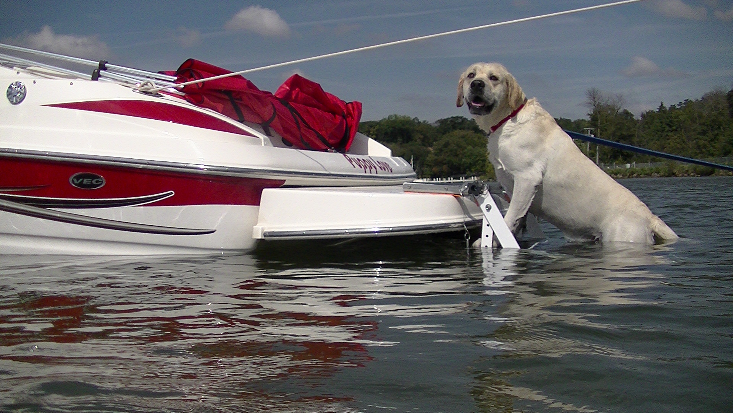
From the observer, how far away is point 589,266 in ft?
14.9

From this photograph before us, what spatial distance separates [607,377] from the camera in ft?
6.93

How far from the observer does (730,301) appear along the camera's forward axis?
3242 millimetres

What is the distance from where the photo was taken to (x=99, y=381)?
2162mm

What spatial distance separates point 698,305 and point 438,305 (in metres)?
1.29

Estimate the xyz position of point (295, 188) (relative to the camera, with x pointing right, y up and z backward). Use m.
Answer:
(-0.62, 0.15, -5.52)

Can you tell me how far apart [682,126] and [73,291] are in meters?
74.9

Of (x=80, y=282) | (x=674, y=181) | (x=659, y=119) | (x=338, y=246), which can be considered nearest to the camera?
(x=80, y=282)

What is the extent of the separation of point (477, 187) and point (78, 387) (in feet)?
13.3

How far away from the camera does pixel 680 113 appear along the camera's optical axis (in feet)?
235

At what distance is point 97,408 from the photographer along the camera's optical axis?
1.92 metres

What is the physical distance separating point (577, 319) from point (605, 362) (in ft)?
2.13

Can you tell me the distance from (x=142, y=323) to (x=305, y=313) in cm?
80

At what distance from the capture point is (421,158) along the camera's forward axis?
38.5m

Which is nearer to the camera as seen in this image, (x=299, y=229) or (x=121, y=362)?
(x=121, y=362)

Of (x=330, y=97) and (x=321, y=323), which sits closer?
(x=321, y=323)

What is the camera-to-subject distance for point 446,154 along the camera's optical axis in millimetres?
48000

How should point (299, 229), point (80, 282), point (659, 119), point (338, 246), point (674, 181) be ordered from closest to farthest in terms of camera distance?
point (80, 282) < point (299, 229) < point (338, 246) < point (674, 181) < point (659, 119)

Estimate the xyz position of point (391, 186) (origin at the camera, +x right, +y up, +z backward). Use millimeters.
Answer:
(272, 214, -6887)

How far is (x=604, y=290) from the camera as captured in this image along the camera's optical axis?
3611 mm

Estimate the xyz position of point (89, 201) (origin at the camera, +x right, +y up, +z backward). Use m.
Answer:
(-2.26, 0.04, -5.17)

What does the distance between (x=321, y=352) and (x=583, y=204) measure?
386 cm

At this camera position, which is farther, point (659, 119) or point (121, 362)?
point (659, 119)
